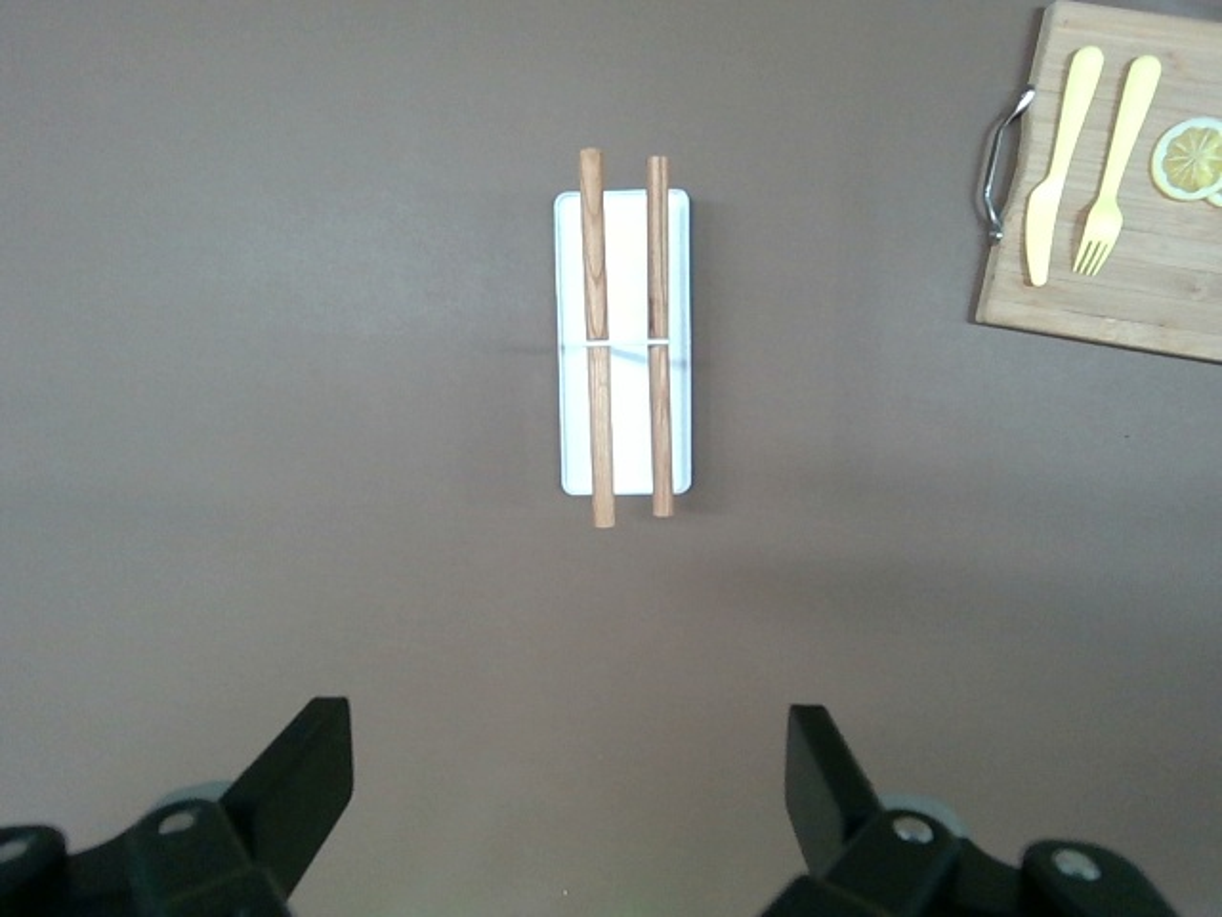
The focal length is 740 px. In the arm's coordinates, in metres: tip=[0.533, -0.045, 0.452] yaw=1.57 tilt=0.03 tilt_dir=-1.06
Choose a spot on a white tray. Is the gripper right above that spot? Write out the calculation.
White tray: pixel (631, 342)
Going straight down, the gripper lands at: (614, 509)
Offset right in the image ≈ 0.013 m
Offset up in the image ≈ 0.111 m
Image right, in the arm's axes = (cos(yaw), sin(yaw)) = (cos(1.57), sin(1.57)) = (0.001, 1.000)
Image up, in the arm's axes = (-sin(yaw), cos(yaw)) = (-1.000, 0.001)
Move = offset right × image right + offset up × image up = 0.013 × (0.001, 1.000) + 0.111 × (-1.000, 0.001) = (-0.111, 0.013) m
Target = tip + move = (0.533, -0.045) + (-0.111, 0.013) = (0.422, -0.032) m
Length of the move = √((-0.111)² + 0.013²) = 0.112 m
Lined up (within 0.02 m)? 0.112 ≥ 0.02, so no
